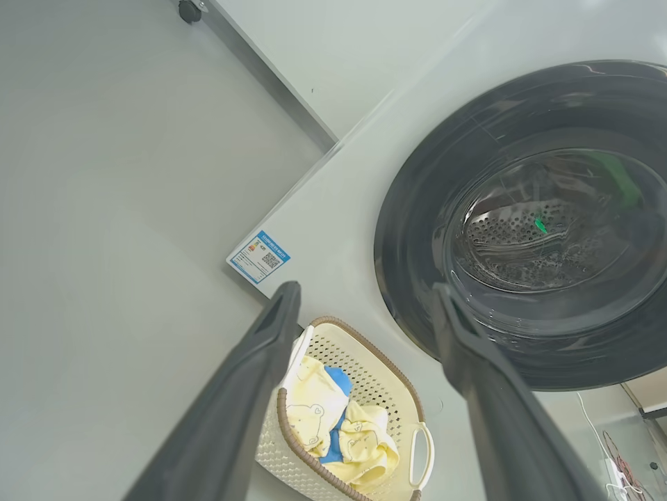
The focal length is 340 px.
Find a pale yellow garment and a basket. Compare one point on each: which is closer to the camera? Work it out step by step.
Pale yellow garment: at (369, 451), depth ≈ 55.3 cm
Basket: at (332, 343), depth ≈ 60.9 cm
Comparison: 55.3 < 60.9
Closer: pale yellow garment
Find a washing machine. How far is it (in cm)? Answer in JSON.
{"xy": [570, 178], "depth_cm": 45.1}
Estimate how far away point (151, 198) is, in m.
0.606
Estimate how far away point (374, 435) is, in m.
0.566
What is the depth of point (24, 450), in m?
0.340
